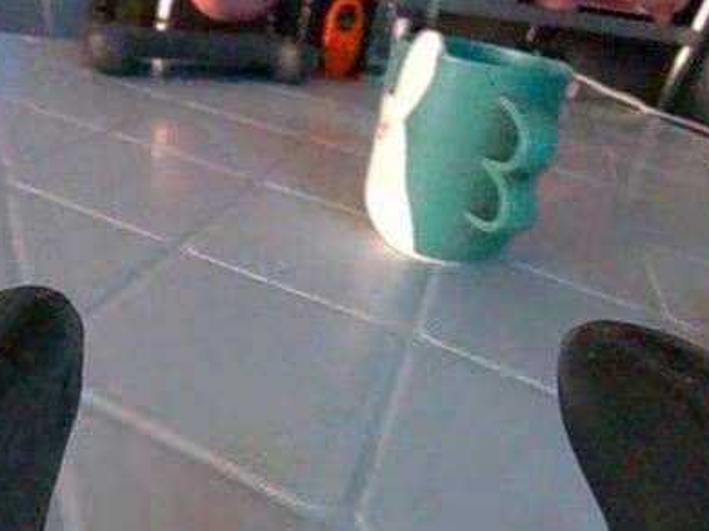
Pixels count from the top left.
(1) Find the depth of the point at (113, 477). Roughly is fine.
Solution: 18 cm
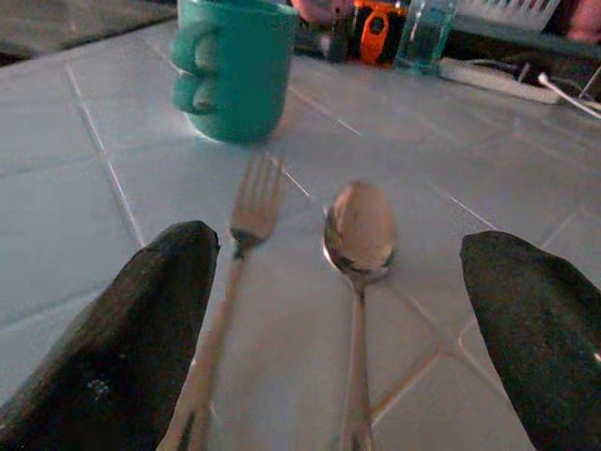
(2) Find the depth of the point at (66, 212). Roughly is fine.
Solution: 19 cm
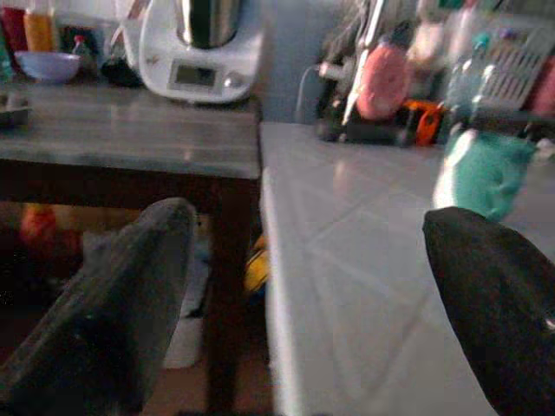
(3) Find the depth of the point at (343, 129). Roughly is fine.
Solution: 65 cm
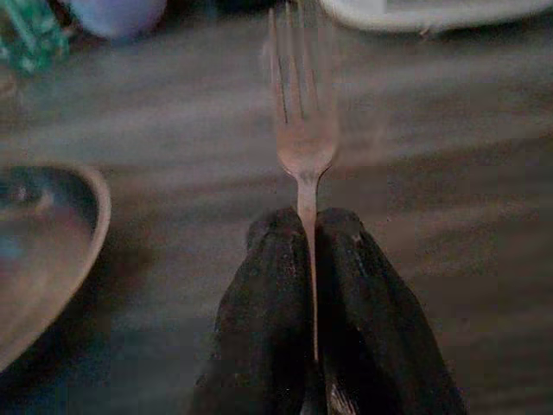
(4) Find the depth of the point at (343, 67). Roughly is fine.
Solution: 29 cm
